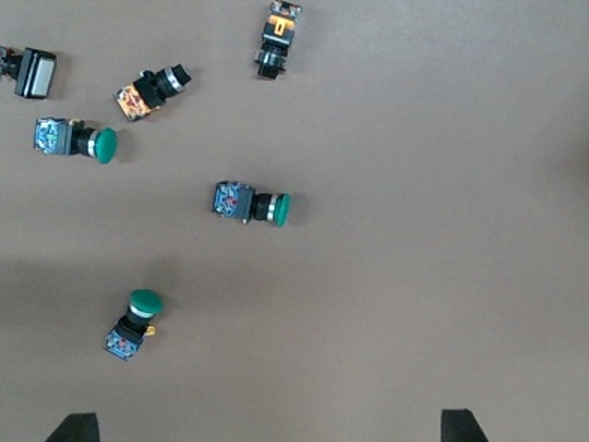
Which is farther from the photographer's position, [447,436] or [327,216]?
[327,216]

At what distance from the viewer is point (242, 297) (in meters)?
0.670

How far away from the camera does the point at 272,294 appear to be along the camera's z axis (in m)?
0.668

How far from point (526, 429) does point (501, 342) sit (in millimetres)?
119

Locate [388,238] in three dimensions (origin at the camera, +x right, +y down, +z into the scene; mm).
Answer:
(105, 20, 647)

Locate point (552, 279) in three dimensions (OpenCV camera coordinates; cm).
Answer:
(29.1, 6.6, 64.8)

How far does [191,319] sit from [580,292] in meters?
0.447

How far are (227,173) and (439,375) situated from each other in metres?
0.341

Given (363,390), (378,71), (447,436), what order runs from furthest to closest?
(363,390) > (378,71) > (447,436)

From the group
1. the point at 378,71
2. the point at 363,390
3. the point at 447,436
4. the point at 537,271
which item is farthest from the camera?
the point at 363,390

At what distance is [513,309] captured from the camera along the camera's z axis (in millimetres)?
658

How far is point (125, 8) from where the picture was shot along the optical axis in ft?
1.980

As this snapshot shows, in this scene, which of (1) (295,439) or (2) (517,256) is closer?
(2) (517,256)

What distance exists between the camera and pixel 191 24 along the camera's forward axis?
1.983 ft

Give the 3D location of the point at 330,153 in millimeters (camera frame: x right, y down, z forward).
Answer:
(39, -73, 628)

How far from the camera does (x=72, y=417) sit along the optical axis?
149 millimetres

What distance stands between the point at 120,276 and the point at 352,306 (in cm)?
26.9

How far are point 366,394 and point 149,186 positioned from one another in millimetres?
350

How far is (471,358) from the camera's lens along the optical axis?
0.674 m

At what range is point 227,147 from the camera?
2.074 feet

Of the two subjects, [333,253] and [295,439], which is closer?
[333,253]

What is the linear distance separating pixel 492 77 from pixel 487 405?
381mm

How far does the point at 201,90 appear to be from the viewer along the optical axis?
619mm
